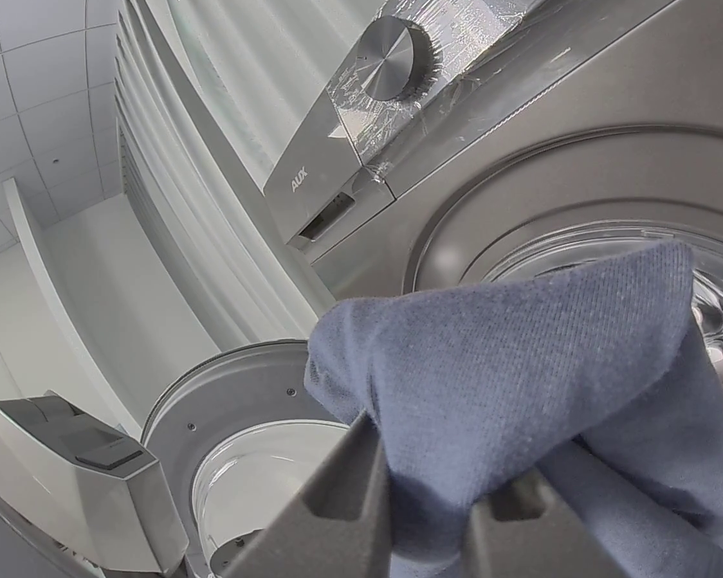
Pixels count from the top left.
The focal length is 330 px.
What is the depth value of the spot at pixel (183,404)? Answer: 37 cm
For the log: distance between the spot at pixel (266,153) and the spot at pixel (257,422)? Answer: 118 cm
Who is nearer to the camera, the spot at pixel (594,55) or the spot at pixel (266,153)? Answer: The spot at pixel (594,55)
